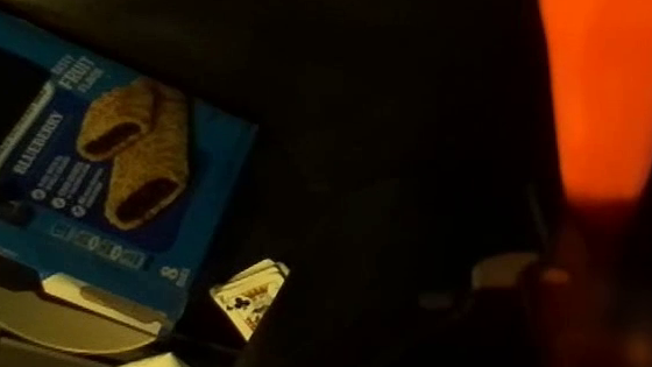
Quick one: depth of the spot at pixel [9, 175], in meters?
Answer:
Approximately 0.504 meters.
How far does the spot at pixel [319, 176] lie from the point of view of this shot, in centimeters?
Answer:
Approximately 62.3 centimeters.
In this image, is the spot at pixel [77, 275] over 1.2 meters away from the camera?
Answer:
No.
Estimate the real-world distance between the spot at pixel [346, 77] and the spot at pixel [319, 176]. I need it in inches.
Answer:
Approximately 3.4 inches.
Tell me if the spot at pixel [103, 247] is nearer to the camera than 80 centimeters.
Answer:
Yes.
